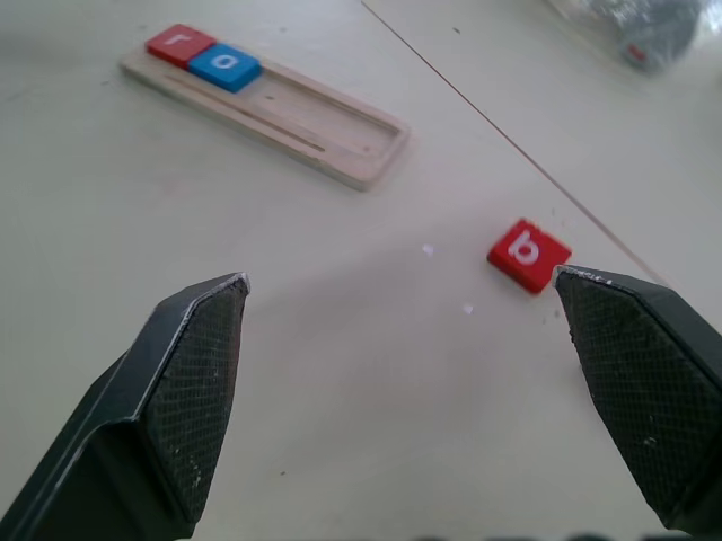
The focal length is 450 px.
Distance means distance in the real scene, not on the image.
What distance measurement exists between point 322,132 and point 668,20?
0.297 m

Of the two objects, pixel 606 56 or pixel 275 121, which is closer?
pixel 275 121

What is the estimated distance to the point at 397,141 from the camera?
0.249 meters

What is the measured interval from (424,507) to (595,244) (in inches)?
6.15

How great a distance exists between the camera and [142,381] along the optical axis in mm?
61

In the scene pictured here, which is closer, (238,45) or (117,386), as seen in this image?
(117,386)

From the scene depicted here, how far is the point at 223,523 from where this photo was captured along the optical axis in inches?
4.56

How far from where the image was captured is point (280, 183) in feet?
0.729

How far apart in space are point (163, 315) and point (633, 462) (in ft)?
0.270

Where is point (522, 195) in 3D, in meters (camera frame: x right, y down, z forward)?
(0.088, -0.039, 0.235)

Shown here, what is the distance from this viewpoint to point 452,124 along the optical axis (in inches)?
10.33

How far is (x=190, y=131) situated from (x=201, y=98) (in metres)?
0.025

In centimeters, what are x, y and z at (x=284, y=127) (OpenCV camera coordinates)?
(-3.9, -7.8, 24.2)

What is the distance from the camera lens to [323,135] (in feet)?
0.800

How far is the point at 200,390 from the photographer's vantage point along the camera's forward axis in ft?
0.236

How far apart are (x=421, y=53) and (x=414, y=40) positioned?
1.8 cm

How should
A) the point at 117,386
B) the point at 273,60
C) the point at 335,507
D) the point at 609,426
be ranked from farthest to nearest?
1. the point at 273,60
2. the point at 335,507
3. the point at 609,426
4. the point at 117,386

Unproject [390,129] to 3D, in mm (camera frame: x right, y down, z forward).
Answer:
(20, -81, 254)

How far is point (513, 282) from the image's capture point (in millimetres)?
203

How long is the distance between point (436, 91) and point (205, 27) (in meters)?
0.157

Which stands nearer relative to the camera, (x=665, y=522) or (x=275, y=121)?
(x=665, y=522)

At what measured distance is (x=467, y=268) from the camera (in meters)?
0.205

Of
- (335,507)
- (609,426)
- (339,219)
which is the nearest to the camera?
(609,426)
